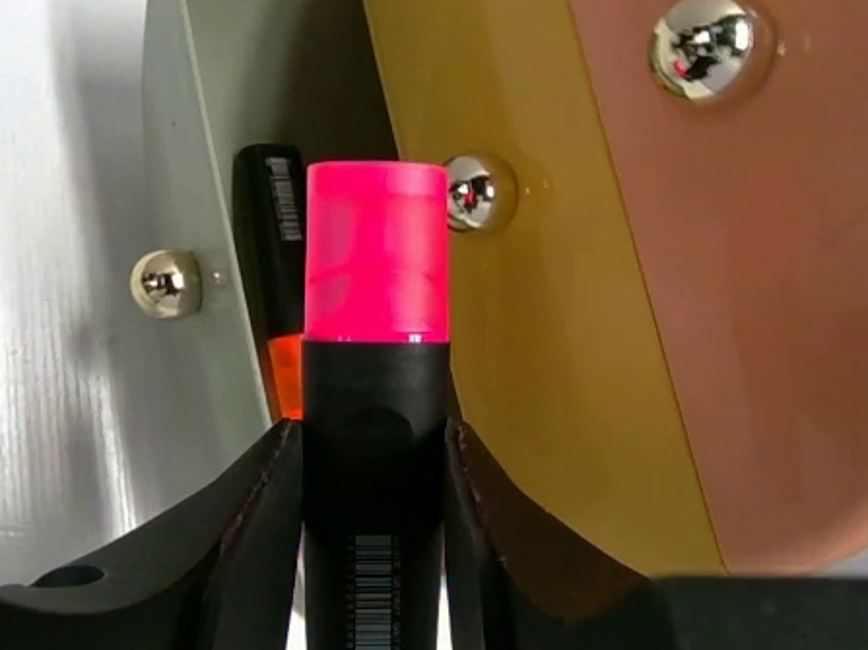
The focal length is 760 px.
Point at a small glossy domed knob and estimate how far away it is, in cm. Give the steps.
Location: (166, 280)
Opposite edges: (131, 285), (200, 285)
Size in the image = 200 - 131 = 69 px
Actual size ≈ 2.1 cm
Depth = focal length · actual size / size in the image = 760 · 2.1 / 69 = 23.1 cm
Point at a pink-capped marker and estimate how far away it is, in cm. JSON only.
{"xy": [377, 216], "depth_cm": 13.5}
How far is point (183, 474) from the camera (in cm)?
28.4
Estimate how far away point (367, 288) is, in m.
0.135
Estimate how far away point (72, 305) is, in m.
0.276
